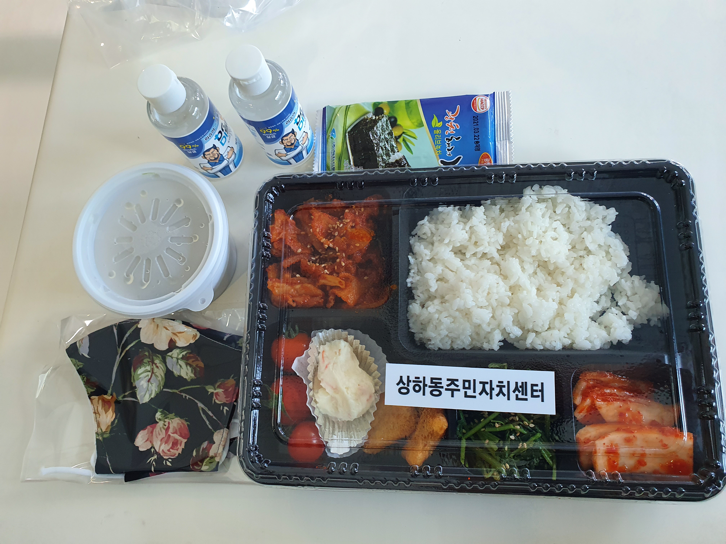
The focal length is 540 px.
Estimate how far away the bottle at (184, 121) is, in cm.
37.7
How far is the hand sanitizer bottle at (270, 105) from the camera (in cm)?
37.2
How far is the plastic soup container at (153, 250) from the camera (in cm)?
38.6
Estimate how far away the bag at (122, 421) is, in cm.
38.7
